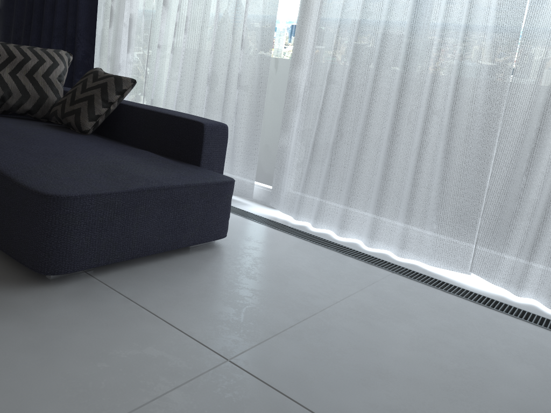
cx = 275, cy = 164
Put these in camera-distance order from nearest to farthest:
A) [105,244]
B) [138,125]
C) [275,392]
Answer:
[275,392] → [105,244] → [138,125]

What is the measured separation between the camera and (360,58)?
2.33 metres

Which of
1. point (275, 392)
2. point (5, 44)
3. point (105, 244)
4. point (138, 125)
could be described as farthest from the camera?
point (5, 44)

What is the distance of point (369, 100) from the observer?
231 cm

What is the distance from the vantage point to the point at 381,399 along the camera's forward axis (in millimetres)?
1144

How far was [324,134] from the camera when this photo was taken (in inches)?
98.3

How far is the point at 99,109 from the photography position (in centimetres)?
242

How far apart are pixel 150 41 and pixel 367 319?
256cm

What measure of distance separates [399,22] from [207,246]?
137 cm

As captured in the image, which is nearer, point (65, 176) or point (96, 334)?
point (96, 334)

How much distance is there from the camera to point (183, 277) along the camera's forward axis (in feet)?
5.48

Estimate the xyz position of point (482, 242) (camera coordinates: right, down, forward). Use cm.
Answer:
(89, 34, 203)

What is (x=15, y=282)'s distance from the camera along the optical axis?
1446mm

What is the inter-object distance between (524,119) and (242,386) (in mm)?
1547

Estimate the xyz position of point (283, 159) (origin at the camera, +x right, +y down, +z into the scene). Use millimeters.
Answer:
(44, -26, 2658)

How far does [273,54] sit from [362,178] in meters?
1.00

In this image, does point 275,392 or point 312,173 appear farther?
point 312,173

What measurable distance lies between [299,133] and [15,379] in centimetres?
178

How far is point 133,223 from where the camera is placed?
1.63m

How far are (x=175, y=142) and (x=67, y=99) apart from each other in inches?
28.4

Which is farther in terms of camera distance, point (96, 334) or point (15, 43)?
point (15, 43)

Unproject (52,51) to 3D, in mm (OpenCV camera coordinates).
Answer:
(-1337, -676, 2849)

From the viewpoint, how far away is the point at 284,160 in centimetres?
265
